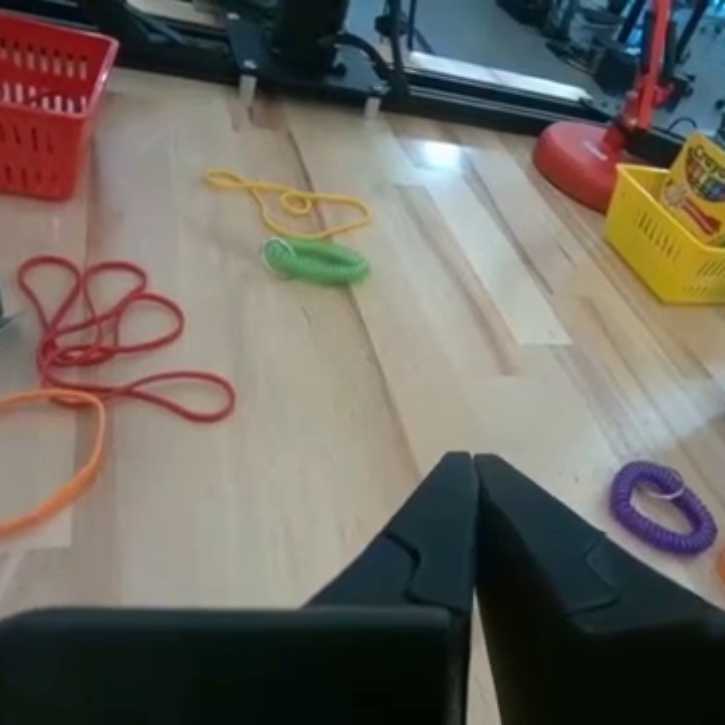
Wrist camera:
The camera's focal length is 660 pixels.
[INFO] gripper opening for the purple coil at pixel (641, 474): 2.0 inches
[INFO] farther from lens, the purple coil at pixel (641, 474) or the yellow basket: the yellow basket
